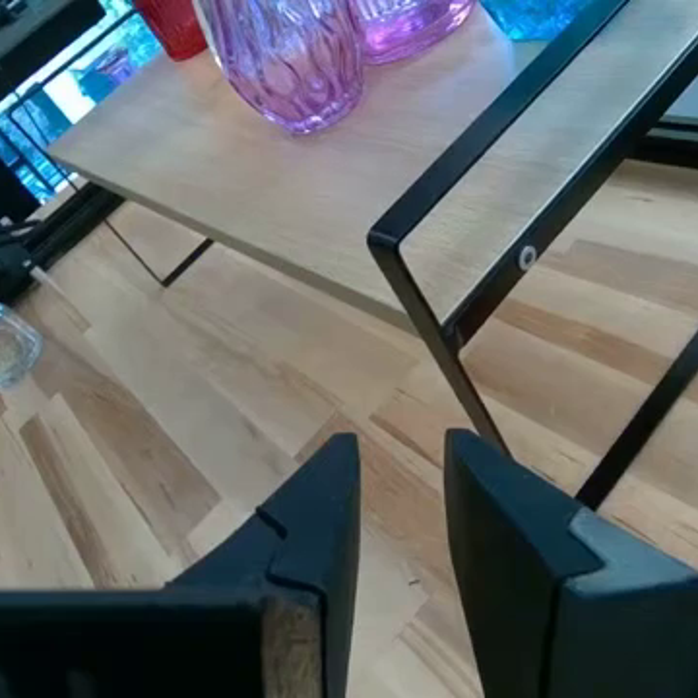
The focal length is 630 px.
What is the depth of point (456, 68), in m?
0.255
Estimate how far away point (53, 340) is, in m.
0.585
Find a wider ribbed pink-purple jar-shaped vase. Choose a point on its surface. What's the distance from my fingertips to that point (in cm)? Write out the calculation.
Where the fingertips would meet: pixel (402, 457), depth ~ 10.9 cm
Wider ribbed pink-purple jar-shaped vase: pixel (284, 41), depth ~ 24.0 cm
Ahead = object depth - fingertip depth = 24.0 - 10.9 = 13.1 cm
Right of the fingertips ~ -3.3 cm
Down from the fingertips ~ -13.7 cm
Total distance = sqrt(ahead**2 + right**2 + down**2) = sqrt(13.1**2 + (-3.3)**2 + (-13.7)**2) = 19.2 cm
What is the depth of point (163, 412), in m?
0.443
